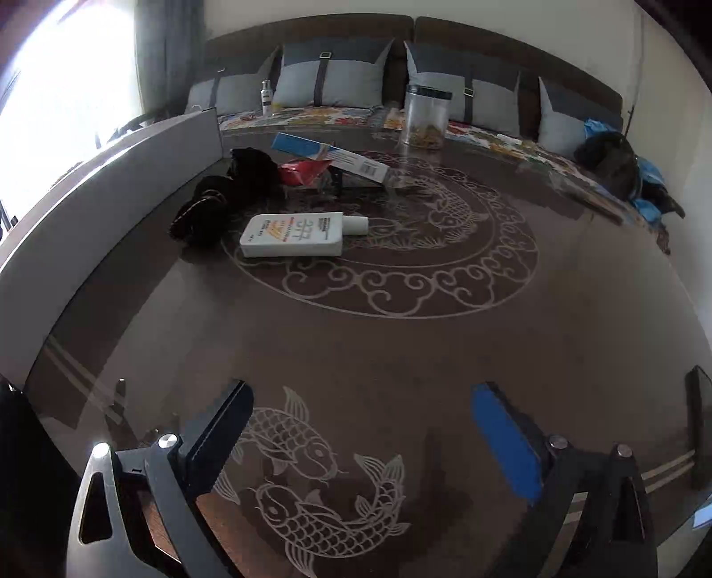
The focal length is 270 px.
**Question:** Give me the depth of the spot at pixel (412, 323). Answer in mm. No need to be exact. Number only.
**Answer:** 181

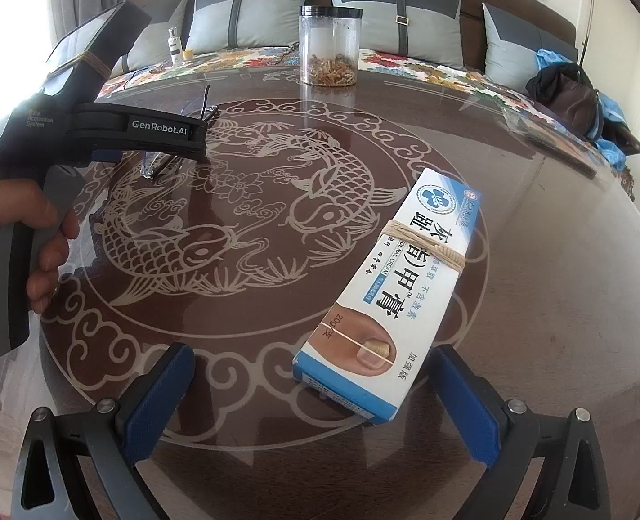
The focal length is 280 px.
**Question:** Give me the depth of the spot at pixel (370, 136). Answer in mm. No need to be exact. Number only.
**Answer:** 231

